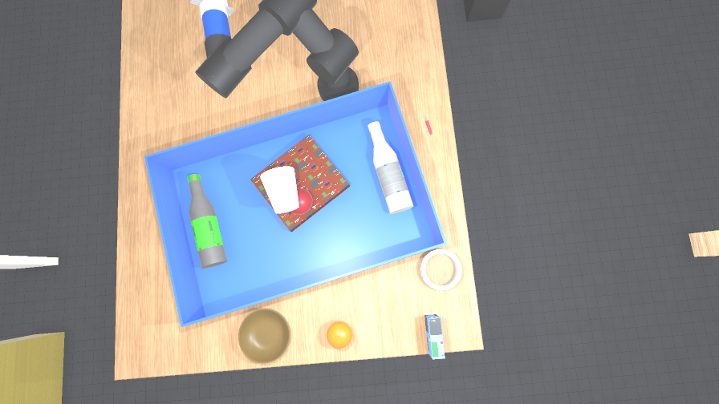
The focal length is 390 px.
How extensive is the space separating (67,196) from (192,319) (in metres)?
1.373

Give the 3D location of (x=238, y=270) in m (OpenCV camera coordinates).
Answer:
(-0.300, 0.170, 0.980)

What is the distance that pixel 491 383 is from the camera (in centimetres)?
162.0

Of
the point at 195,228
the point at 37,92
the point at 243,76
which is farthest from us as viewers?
the point at 37,92

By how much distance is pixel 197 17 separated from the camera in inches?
43.67

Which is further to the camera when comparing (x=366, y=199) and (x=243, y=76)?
(x=366, y=199)

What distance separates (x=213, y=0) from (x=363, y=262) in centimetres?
69.5

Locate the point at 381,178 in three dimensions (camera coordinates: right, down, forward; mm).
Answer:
(54, -57, 958)

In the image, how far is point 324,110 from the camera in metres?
0.958

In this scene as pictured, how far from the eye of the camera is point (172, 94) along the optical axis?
1071mm

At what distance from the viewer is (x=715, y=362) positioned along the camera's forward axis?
1602 millimetres

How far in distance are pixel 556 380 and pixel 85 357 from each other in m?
1.986

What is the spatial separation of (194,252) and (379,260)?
1.527 feet

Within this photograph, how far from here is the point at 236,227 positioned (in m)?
0.999

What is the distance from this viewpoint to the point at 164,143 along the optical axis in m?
1.048

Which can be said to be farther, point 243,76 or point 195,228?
point 195,228

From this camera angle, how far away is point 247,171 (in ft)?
3.357

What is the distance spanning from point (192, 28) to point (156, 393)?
1.462 meters

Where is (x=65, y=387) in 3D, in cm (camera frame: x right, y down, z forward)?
(-125.1, 79.0, 168.0)

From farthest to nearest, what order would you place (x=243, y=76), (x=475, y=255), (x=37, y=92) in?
1. (x=37, y=92)
2. (x=475, y=255)
3. (x=243, y=76)

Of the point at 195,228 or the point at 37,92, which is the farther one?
the point at 37,92

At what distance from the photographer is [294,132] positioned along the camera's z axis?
1036mm

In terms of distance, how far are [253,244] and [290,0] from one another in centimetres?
56.3
